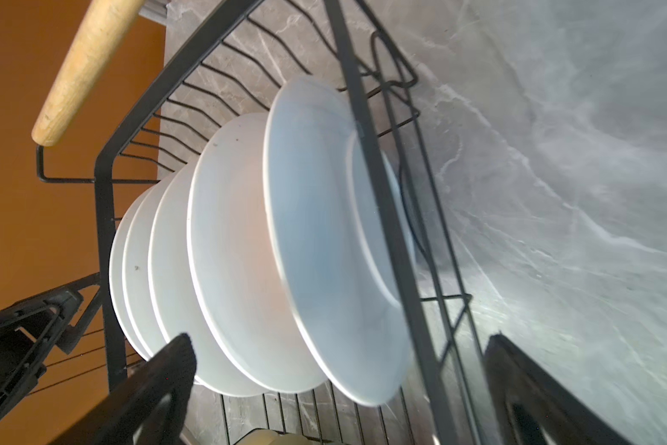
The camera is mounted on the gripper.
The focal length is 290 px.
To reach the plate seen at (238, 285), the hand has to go left.
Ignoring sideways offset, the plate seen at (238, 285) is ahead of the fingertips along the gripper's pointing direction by 0.04 metres.
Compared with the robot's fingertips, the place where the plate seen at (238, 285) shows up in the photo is higher.
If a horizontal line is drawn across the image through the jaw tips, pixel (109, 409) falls below it.
